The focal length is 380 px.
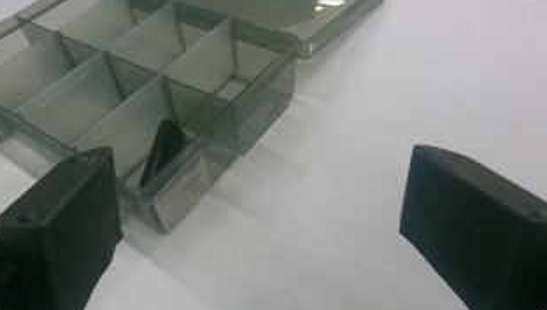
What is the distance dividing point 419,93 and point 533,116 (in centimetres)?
6.0

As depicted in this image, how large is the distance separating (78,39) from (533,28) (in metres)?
0.31

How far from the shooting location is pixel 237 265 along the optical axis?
171 millimetres

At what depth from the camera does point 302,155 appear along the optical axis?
216mm

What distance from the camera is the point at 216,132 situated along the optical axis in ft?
0.59

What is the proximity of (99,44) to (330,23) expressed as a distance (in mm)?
166

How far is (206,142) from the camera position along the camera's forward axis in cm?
17.3

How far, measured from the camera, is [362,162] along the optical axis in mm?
210

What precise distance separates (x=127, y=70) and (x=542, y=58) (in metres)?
0.26

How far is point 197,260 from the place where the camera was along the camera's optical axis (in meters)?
0.17

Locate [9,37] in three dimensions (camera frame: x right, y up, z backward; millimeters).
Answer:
(-187, 84, -255)

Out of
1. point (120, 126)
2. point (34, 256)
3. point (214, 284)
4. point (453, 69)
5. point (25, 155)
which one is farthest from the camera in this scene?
point (453, 69)

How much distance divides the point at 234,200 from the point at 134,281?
0.206 ft

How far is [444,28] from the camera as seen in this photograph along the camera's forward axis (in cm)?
29.0

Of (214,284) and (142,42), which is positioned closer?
(214,284)

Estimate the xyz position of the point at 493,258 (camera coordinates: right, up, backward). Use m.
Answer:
(0.042, -0.020, -0.077)

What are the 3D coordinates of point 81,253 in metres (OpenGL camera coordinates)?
(-0.040, -0.020, -0.074)

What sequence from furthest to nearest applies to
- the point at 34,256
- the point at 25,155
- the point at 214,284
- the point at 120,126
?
the point at 25,155, the point at 120,126, the point at 214,284, the point at 34,256

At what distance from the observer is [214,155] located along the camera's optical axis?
19.0 centimetres

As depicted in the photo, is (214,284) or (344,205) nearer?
(214,284)

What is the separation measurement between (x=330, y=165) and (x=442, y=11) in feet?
0.58

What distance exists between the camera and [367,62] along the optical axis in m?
0.27

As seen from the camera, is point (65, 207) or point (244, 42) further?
point (244, 42)
